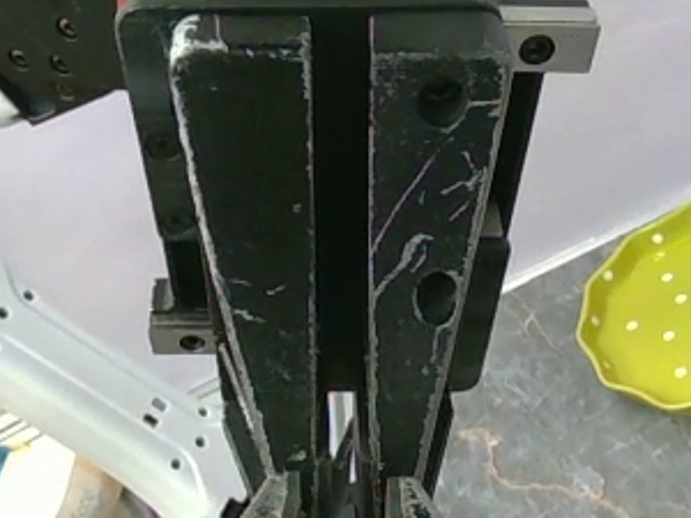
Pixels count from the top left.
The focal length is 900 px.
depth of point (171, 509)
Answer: ~470 millimeters
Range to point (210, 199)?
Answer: ~146 millimeters
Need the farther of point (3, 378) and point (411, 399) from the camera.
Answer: Point (3, 378)
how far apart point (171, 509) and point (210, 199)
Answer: ~362 millimeters
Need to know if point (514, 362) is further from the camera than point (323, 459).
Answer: Yes
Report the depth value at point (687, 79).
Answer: ~725 millimeters
